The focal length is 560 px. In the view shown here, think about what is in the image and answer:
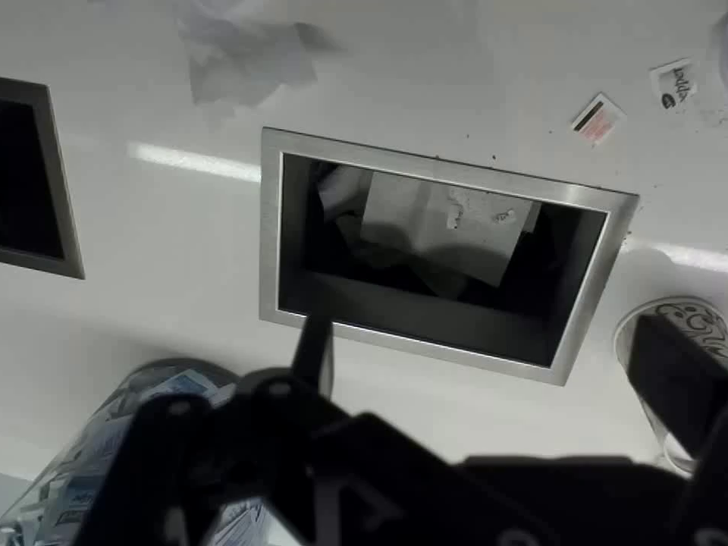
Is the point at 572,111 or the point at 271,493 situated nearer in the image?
the point at 271,493

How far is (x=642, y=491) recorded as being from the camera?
0.087m

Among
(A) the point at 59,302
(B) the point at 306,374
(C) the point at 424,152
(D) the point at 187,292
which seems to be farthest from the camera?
(A) the point at 59,302

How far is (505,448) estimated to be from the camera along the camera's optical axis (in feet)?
1.810

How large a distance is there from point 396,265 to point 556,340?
0.672 feet

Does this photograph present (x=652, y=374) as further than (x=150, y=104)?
No

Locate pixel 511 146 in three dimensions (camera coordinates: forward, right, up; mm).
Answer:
(403, 107, 92)

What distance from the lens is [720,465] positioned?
0.275 feet

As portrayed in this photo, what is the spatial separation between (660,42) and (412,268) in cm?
34.0

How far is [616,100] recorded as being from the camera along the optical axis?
37.0cm

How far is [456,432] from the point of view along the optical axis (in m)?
0.555

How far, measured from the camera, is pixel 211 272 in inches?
20.64

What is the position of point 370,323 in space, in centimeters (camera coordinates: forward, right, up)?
(52.0, 0.6, -4.7)

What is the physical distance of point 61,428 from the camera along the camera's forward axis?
0.704m

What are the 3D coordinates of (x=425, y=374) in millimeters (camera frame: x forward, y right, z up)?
(528, 59, -97)

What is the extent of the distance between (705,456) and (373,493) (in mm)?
53

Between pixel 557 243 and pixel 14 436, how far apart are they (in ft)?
2.359

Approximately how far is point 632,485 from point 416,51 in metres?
0.349

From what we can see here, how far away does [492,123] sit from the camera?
15.63 inches

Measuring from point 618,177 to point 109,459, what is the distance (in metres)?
0.469

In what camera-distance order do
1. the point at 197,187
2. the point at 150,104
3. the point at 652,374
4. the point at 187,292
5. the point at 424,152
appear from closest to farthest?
the point at 652,374
the point at 424,152
the point at 150,104
the point at 197,187
the point at 187,292

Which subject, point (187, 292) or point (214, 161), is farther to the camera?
point (187, 292)

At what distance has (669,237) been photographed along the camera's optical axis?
41.1 centimetres
